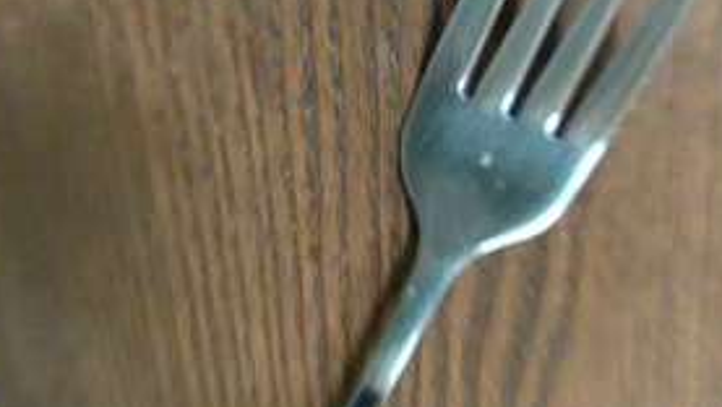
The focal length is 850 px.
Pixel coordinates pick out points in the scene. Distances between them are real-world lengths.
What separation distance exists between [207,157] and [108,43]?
0.84 inches

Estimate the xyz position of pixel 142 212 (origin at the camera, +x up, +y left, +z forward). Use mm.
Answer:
(-1, 34, 129)

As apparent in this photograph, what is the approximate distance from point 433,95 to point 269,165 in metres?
0.03

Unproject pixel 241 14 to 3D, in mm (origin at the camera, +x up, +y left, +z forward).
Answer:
(26, 16, 116)

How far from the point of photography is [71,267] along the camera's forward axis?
13.4 cm

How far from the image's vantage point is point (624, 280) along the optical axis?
118 millimetres

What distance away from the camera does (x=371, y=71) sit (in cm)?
11.5

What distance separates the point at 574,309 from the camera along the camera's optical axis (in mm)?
121

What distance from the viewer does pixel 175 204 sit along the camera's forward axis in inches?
5.00

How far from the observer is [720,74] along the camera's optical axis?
10.8 cm

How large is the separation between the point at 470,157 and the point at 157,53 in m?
0.05

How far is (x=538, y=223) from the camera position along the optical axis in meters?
0.12

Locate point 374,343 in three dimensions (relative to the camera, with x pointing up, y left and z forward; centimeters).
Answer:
(-2.1, -0.2, 12.9)

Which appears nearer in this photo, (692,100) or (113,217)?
(692,100)

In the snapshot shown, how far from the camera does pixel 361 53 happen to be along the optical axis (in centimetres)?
11.5

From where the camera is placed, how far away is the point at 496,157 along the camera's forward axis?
4.54 inches

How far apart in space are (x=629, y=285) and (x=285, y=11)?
0.198 ft

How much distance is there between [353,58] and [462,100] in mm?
16
